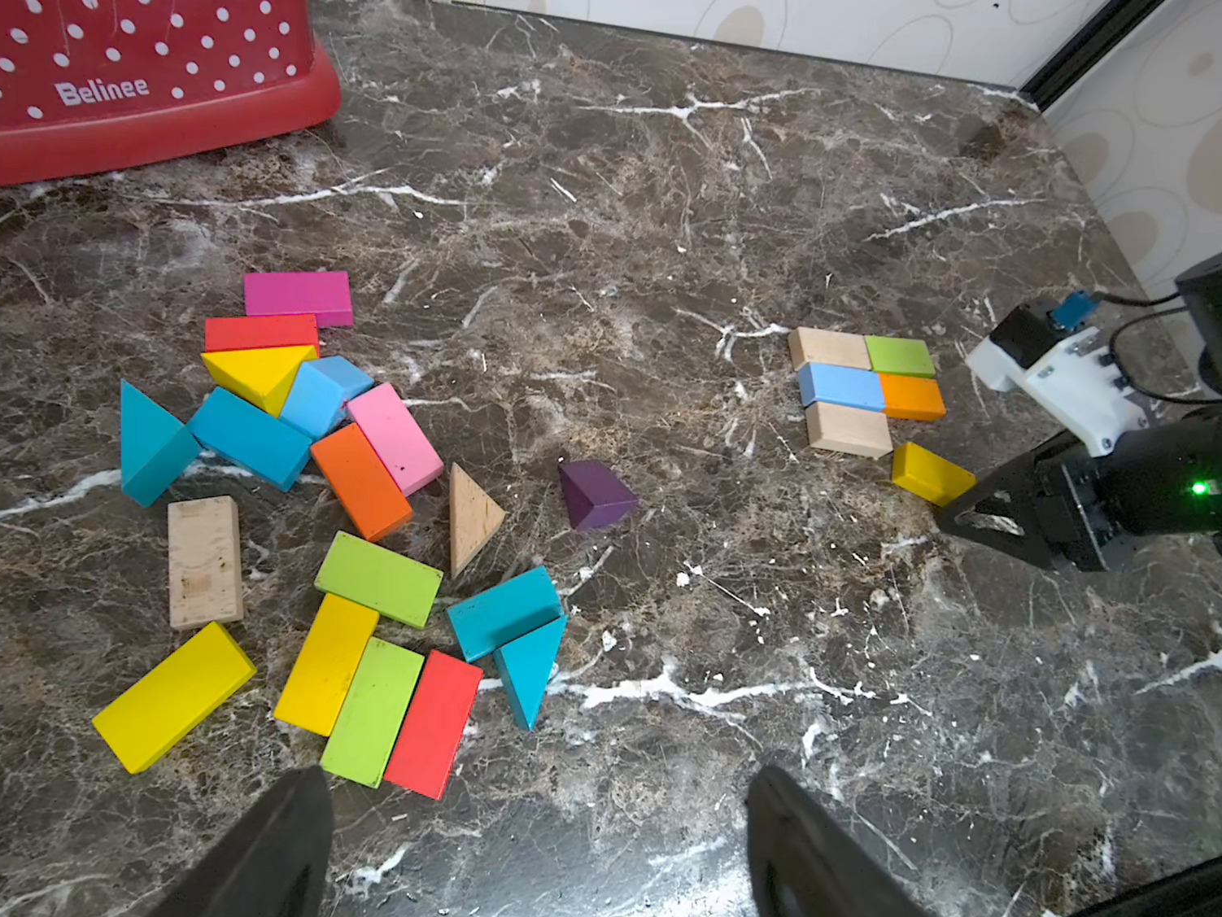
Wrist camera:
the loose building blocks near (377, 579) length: 60 millimeters
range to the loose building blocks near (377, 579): 288 millimeters
